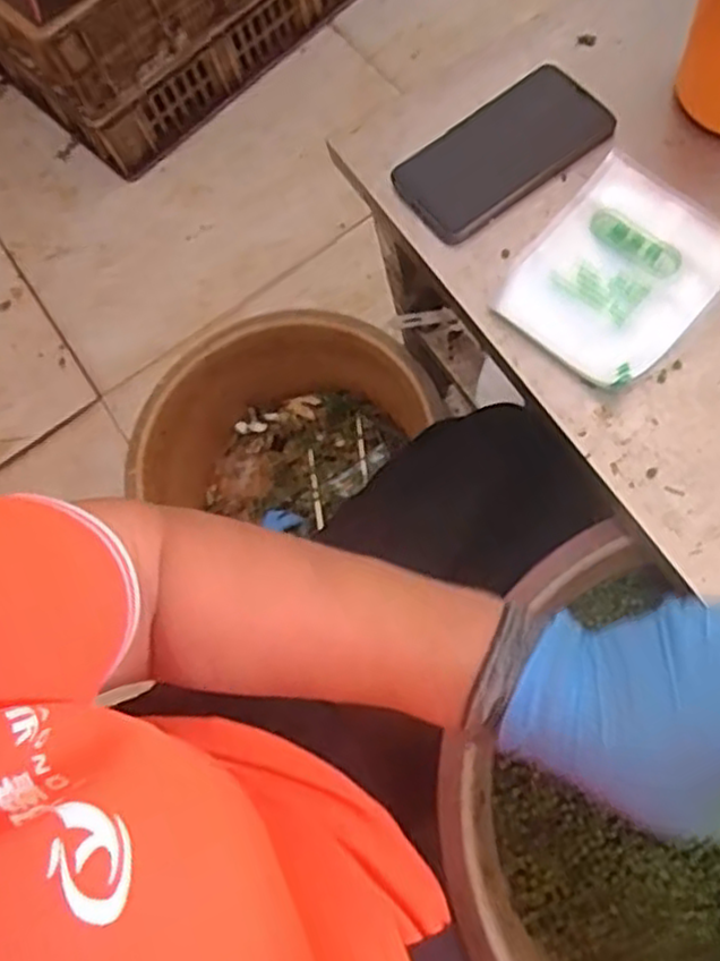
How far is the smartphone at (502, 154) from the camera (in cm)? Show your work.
Edges: (413, 213), (587, 91)
Real span parallel to the image plane ~ 15.1 cm
Apparent span = sqrt((587 - 413)**2 + (213 - 91)**2) = 213 px
Focal length ~ 800 px
Distance = focal length * real span / apparent span = 800 * 15.1 / 213 = 56.7 cm
